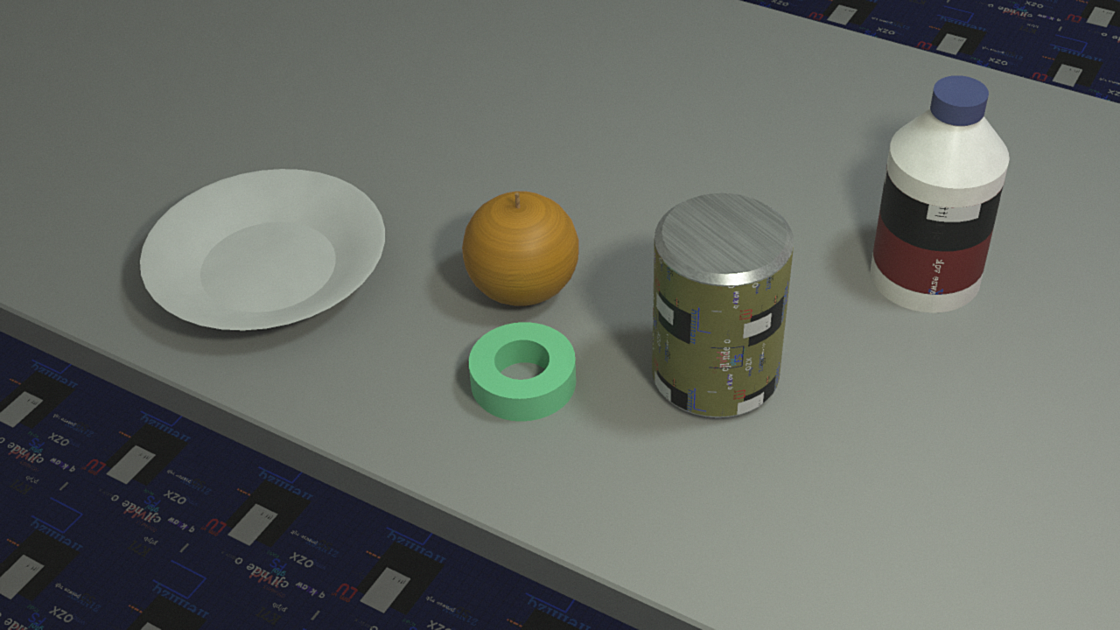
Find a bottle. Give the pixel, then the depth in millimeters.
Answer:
(940, 201), 821 millimeters

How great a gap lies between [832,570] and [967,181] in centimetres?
23.3

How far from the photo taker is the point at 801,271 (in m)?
0.909

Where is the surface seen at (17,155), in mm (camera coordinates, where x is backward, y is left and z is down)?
(-1022, 382, -113)

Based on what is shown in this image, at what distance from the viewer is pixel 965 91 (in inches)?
31.75

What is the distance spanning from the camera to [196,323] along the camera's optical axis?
86.2 cm

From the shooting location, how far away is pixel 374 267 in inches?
35.14

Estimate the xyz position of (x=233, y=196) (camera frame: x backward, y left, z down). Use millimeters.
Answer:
(-956, 216, -78)

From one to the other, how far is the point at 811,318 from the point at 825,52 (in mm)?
288

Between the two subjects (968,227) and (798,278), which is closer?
(968,227)

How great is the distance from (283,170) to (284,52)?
0.177 meters

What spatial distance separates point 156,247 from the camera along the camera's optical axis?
0.917 meters

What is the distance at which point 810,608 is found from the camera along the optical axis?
729 millimetres

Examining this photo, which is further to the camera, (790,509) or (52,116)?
(52,116)

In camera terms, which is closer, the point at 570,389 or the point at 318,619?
the point at 570,389

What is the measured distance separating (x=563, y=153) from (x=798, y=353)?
0.793ft

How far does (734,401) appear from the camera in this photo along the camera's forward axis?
0.810 metres

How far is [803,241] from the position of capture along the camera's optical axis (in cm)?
93.0
